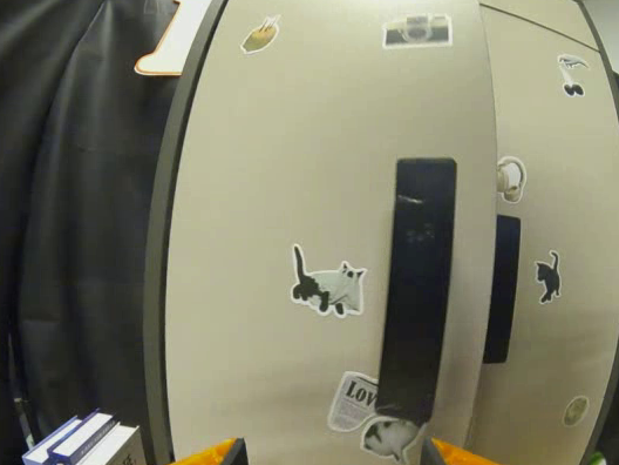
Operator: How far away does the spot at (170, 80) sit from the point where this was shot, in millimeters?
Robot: The spot at (170, 80) sits about 688 millimeters away.
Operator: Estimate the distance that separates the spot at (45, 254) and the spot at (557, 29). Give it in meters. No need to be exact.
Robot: Close to 0.92 meters.
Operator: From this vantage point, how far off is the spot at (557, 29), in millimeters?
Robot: Its depth is about 356 millimeters.
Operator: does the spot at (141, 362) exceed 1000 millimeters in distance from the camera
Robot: nope
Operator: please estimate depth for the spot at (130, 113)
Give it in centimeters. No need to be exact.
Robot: Around 67 centimeters.
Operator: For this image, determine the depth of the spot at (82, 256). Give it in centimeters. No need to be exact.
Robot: It's 62 centimeters away.
